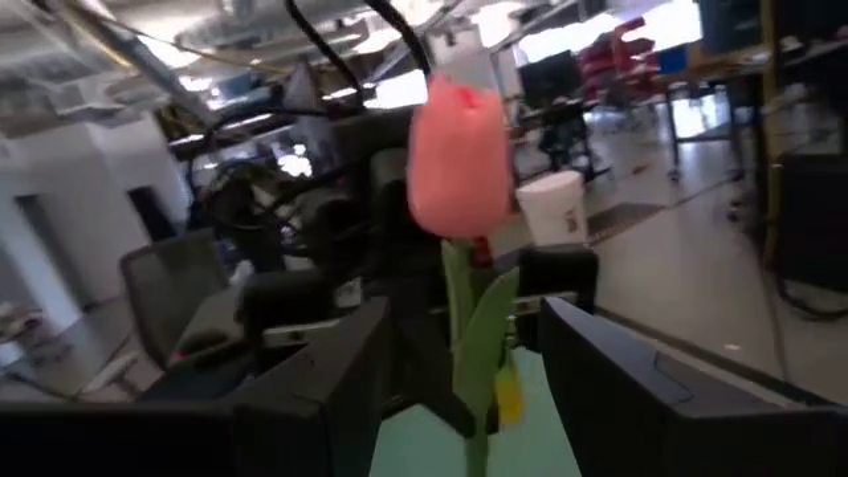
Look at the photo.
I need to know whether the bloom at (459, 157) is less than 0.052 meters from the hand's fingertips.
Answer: Yep
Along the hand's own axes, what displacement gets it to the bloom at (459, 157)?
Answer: 0.003 meters to the left; 0.038 meters up; 0.012 meters forward
